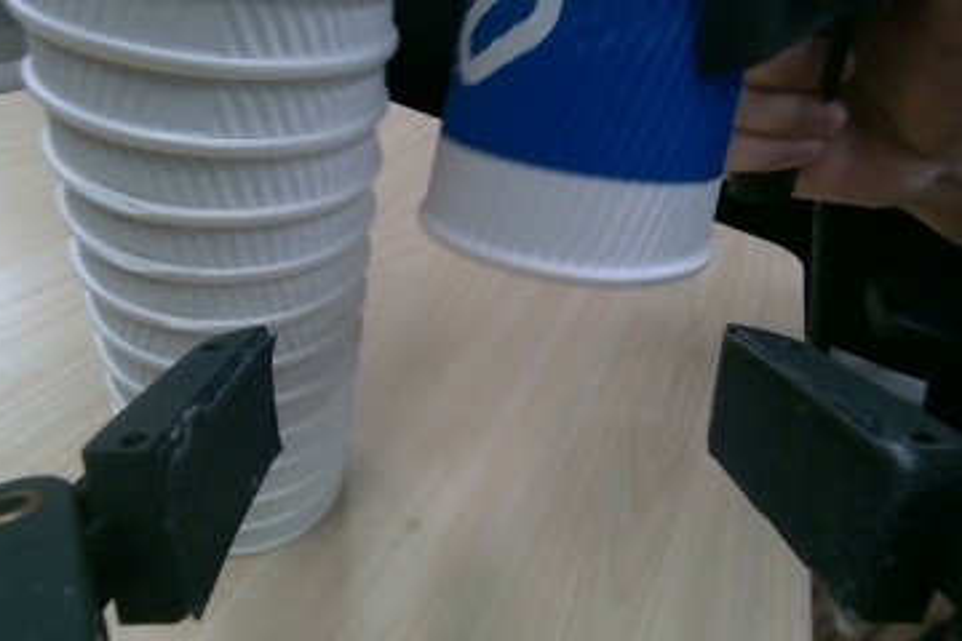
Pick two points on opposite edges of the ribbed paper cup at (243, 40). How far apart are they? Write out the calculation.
Real size ≈ 6.7 cm
Edges: (52, 40), (396, 40)
Apparent size = 396 − 52 = 344 px
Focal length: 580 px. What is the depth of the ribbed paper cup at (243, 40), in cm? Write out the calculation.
Distance from the camera = focal length × real size / apparent size = 580 × 6.7 / 344 = 11.3 cm
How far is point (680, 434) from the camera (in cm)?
28.9
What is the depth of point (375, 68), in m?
0.129
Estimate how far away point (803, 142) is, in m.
0.210
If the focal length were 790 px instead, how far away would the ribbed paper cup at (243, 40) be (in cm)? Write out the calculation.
Distance from the camera = focal length × real size / apparent size = 790 × 6.7 / 344 = 15.4 cm
